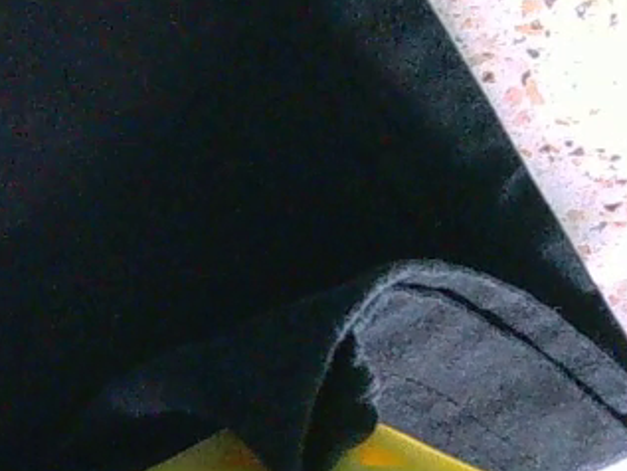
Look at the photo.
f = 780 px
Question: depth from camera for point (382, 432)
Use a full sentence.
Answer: Judging by eye, point (382, 432) is 87 millimetres from the camera.

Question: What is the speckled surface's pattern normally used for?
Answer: Flooring or countertops

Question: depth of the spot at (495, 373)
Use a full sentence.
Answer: Along the camera's viewing axis, the spot at (495, 373) is 150 millimetres out.

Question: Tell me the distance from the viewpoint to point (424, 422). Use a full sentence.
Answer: Relative to the camera, point (424, 422) sits at a depth of 157 millimetres.

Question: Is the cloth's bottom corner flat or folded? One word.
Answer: Folded

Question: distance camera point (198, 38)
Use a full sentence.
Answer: Relative to the camera, point (198, 38) sits at a depth of 138 millimetres.

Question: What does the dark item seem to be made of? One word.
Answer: Fabric

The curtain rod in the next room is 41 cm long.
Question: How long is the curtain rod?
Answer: The curtain rod is 41 cm long.

